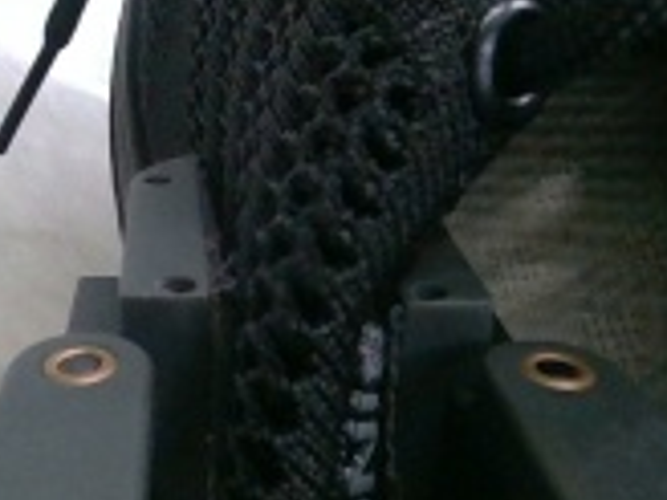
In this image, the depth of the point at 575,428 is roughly 0.075m.
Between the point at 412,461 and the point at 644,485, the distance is 0.025m.
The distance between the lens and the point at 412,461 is 0.088m.
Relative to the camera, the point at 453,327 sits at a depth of 0.087m.
